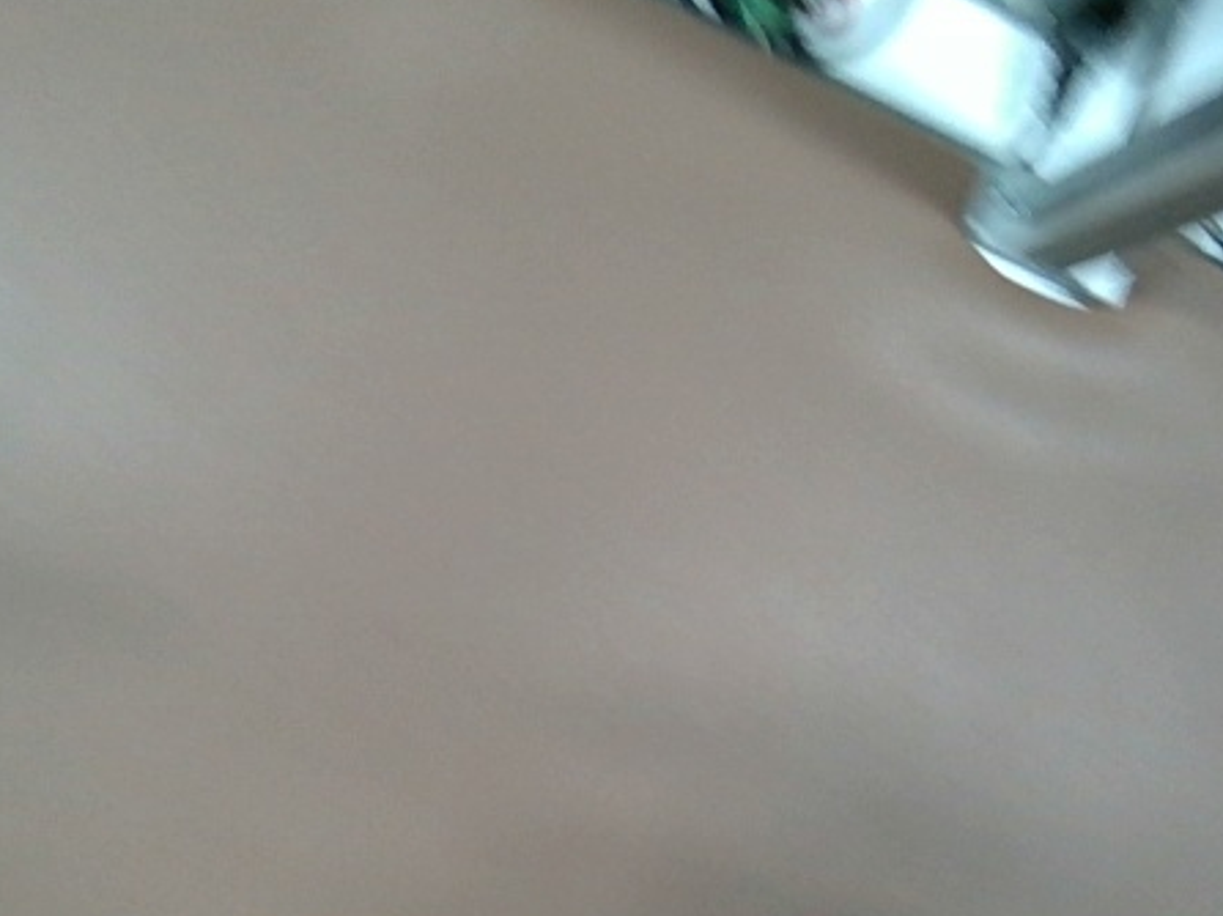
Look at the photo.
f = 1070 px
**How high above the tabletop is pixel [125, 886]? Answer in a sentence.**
Its height is 0.0 centimeters.

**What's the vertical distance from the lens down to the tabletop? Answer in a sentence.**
The camera is at 48.6 centimeters.

